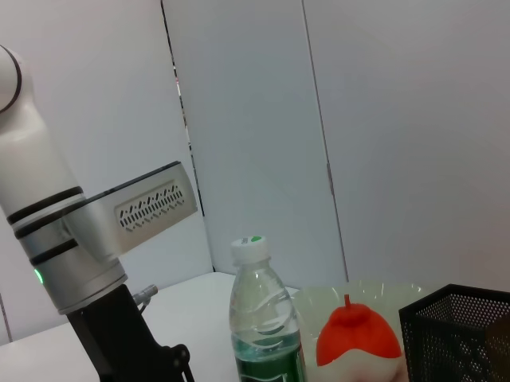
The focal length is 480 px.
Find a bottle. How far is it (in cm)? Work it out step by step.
Pixel: (258, 318)
Edge pixels: (228, 316), (292, 306)
Apparent size = √((292 − 228)² + (316 − 306)²) = 65 px
Physical size ≈ 5.6 cm
Distance = focal length × physical size ÷ apparent size = 480 × 5.6 ÷ 65 = 41.4 cm
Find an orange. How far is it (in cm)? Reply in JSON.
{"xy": [358, 333], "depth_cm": 48.6}
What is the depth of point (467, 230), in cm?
55.2
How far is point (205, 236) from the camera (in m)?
1.037
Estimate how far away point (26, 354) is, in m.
0.744
